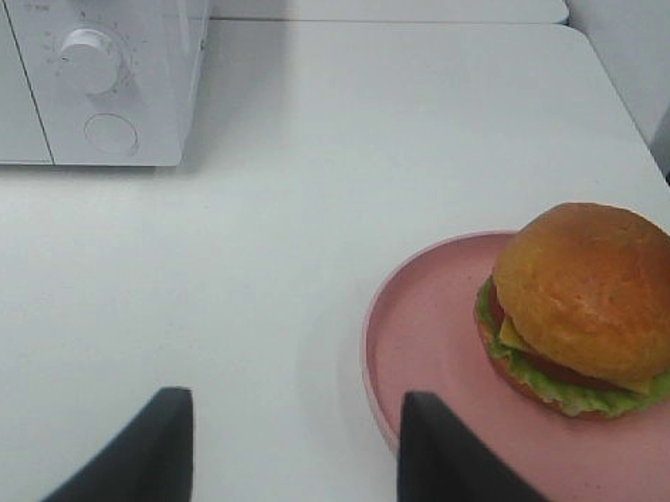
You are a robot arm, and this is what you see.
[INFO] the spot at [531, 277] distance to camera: 36.8 centimeters.
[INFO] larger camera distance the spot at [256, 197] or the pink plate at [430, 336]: The spot at [256, 197].
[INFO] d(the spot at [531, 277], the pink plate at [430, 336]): 8.3 centimeters.
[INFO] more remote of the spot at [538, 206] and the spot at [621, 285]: The spot at [538, 206].
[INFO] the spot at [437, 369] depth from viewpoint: 41.4 centimeters.
